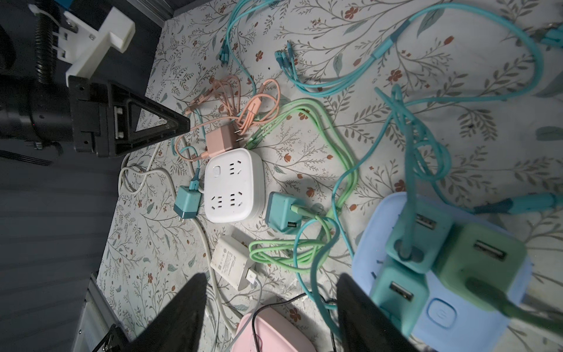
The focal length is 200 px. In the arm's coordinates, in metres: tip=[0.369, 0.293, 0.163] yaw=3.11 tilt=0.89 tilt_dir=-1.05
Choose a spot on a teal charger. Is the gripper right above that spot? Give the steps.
Teal charger: pixel (399, 294)
Spot straight below the gripper: (343, 251)
Offset right in the picture ~ 0.050 m
Offset up in the picture ~ -0.014 m
Picture right, in the arm's axes = (cos(yaw), sin(yaw)) = (cos(3.11), sin(3.11)) = (-1.000, 0.032)
Picture up, in the arm's axes = (-sin(yaw), cos(yaw)) = (-0.032, -1.000)
Move = offset right * picture right + offset up * picture up = 0.050 * (-1.000, 0.032) + (-0.014) * (-0.032, -1.000) = (-0.050, 0.016) m
Target = tip + move = (0.369, 0.293) + (-0.050, 0.016) = (0.319, 0.309) m
Distance to move = sqrt((-0.050)**2 + 0.016**2) = 0.052 m
Lined up (within 0.02 m)? 0.052 >= 0.02, so no
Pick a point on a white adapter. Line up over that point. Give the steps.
White adapter: pixel (235, 192)
Spot straight below the gripper: (343, 251)
Offset right in the picture ~ -0.132 m
Offset up in the picture ~ 0.069 m
Picture right, in the arm's axes = (cos(yaw), sin(yaw)) = (cos(3.11), sin(3.11)) = (-1.000, 0.032)
Picture up, in the arm's axes = (-sin(yaw), cos(yaw)) = (-0.032, -1.000)
Move = offset right * picture right + offset up * picture up = -0.132 * (-1.000, 0.032) + 0.069 * (-0.032, -1.000) = (0.130, -0.073) m
Target = tip + move = (0.369, 0.293) + (0.130, -0.073) = (0.499, 0.220) m
Distance to move = sqrt(0.130**2 + (-0.073)**2) = 0.149 m
Already lined up (within 0.02 m)? 0.149 >= 0.02, so no
